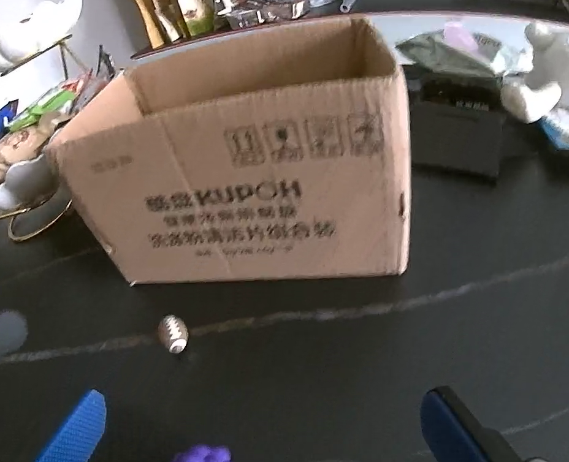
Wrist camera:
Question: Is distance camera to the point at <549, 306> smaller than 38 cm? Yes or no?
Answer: Yes.

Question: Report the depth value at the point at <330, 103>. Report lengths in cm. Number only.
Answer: 17.8

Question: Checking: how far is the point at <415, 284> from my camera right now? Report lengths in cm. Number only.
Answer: 25.9

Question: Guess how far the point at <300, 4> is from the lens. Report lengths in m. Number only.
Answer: 1.197

